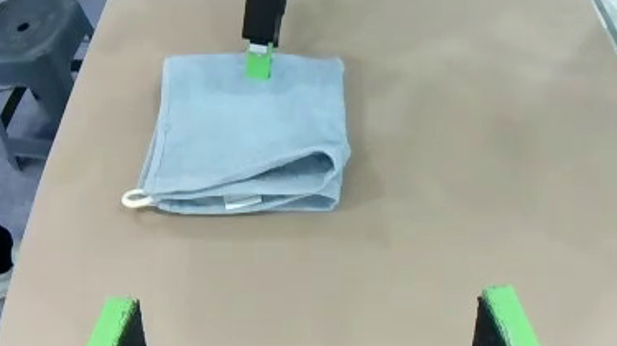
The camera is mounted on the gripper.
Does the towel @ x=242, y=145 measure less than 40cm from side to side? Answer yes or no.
Yes.
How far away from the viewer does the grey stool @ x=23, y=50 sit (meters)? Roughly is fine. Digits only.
1.33
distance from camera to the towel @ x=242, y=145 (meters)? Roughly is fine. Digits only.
0.54
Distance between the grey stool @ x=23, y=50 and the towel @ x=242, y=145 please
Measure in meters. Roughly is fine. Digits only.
1.04
